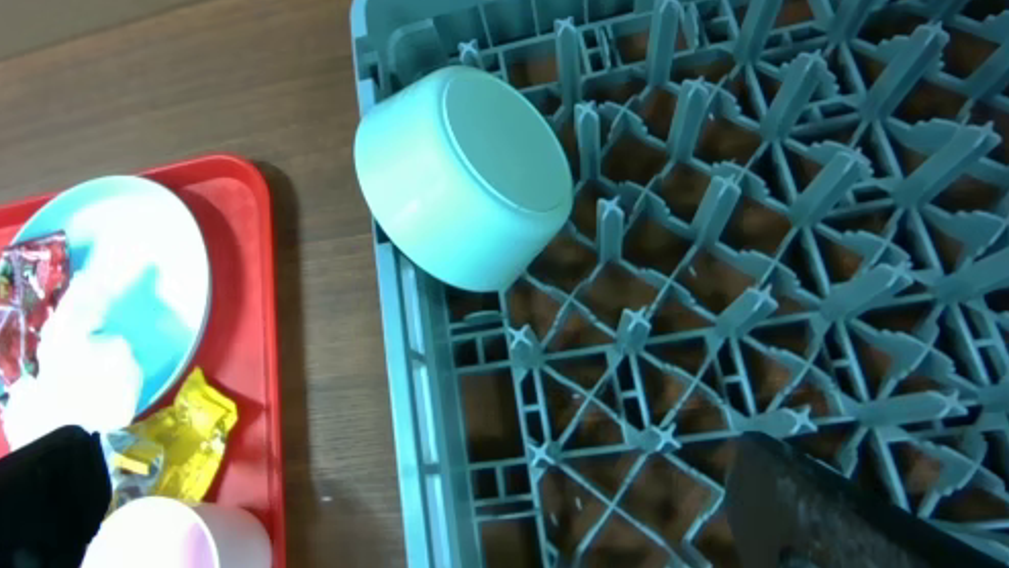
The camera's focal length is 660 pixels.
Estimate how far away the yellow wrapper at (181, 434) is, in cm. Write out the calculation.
Physical size ≈ 5.3 cm
Endpoints: (161, 411), (216, 474)
Size in the image = sqrt((216 - 161)^2 + (474 - 411)^2) = 84 px
Depth = focal length * physical size / size in the image = 660 * 5.3 / 84 = 41.6 cm
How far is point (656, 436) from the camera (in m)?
0.316
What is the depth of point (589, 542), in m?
0.339
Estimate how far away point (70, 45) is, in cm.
58.0
